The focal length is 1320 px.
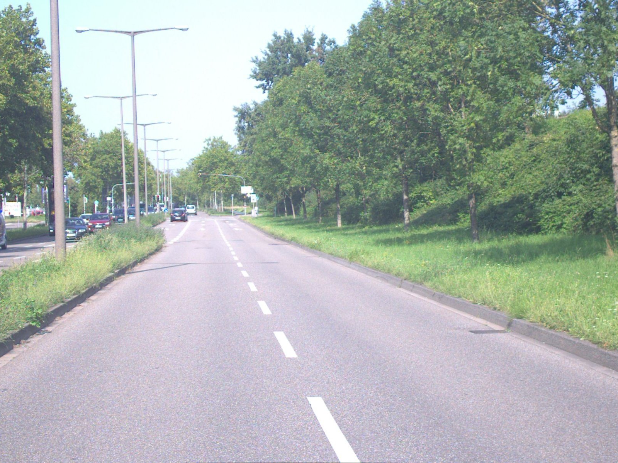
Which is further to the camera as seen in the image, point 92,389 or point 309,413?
point 92,389

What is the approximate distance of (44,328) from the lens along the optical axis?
636 inches

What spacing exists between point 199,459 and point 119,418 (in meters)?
1.74

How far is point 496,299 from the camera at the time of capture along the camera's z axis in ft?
63.8

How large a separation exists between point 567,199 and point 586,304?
28.9 m

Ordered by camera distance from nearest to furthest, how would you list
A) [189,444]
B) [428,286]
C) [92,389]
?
[189,444] → [92,389] → [428,286]

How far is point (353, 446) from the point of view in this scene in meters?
8.77

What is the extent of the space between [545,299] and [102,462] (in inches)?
409

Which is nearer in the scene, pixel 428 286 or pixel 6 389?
pixel 6 389

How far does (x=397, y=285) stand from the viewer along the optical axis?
28.1m

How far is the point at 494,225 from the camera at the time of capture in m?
48.8

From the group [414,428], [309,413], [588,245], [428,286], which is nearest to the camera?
[414,428]

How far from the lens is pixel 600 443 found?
891cm

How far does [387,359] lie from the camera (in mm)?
13933

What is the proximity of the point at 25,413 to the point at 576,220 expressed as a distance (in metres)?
31.2

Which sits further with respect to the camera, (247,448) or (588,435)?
(588,435)

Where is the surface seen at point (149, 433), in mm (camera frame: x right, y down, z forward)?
(-1110, 1399, 9195)

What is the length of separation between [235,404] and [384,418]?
4.54 feet

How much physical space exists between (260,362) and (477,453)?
17.2ft

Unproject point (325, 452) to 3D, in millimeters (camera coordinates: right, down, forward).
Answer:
(105, 1423, 8559)

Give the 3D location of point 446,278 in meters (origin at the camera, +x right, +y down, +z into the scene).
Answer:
(2.58, 0.87, 24.89)

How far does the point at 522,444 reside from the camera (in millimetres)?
9013

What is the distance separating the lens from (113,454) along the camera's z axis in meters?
8.51
